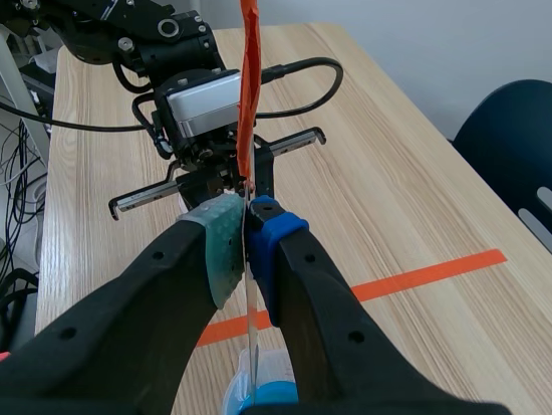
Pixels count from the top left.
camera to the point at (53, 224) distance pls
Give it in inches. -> 19.4 in.
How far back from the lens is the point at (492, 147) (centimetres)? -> 68.0 cm.
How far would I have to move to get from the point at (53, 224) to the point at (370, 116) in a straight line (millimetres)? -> 514 mm.
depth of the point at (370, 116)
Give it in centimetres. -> 68.0 cm.
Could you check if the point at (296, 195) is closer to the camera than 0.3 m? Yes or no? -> No.
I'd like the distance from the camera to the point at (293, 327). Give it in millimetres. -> 89 mm.
